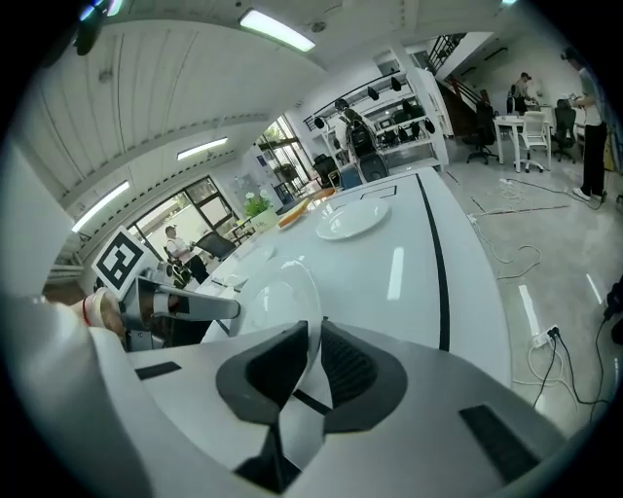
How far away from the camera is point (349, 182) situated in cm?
220.9

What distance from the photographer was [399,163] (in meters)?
2.96

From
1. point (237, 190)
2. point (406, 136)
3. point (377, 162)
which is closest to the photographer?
point (377, 162)

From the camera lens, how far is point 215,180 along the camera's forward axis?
3689 mm

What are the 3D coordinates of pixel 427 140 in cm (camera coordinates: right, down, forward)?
(208.9, -203.9, 191.4)

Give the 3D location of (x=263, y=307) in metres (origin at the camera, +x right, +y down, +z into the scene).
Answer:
(-0.058, 0.065, 0.156)

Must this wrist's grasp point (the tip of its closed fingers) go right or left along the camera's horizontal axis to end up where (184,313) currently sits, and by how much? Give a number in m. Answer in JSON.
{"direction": "left", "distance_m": 0.137}

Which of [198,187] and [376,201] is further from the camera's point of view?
[198,187]

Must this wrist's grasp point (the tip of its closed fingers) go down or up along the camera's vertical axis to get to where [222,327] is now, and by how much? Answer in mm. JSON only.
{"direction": "down", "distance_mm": 84}

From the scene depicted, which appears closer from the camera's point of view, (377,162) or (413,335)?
(413,335)

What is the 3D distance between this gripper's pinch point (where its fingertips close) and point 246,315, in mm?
94

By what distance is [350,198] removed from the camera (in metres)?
0.41

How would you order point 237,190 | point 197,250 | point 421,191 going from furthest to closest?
point 237,190 → point 197,250 → point 421,191

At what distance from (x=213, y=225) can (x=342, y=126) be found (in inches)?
165.79

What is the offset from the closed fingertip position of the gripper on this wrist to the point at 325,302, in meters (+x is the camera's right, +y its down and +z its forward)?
(0.020, 0.007, 0.055)

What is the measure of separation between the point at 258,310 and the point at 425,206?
293mm

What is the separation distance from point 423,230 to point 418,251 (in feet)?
0.14

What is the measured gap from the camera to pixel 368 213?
10.94 inches

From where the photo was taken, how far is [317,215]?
1.429 feet

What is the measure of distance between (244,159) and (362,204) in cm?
555.7

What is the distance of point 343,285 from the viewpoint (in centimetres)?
17.1

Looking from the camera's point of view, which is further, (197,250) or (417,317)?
(197,250)

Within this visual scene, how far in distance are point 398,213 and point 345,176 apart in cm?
227.3

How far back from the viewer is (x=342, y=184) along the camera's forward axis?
7.531ft

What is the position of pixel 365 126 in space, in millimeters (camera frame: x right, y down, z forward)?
(594, -1447, 1358)

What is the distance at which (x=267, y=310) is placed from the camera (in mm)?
153

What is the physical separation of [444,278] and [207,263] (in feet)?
15.31
